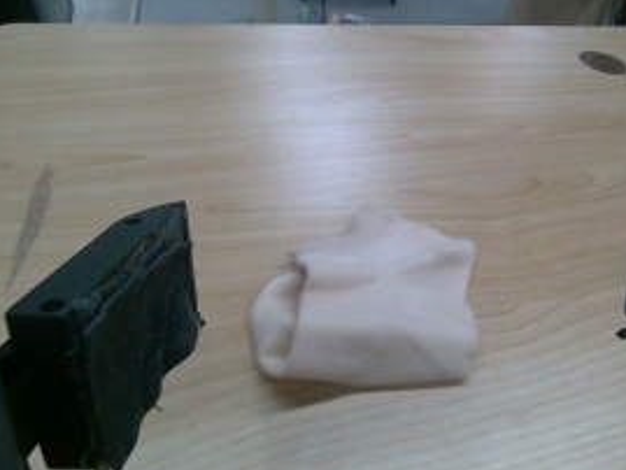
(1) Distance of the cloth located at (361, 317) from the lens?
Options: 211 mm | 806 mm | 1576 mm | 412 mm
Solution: 211 mm
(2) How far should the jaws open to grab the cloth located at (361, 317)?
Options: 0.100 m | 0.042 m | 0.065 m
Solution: 0.100 m
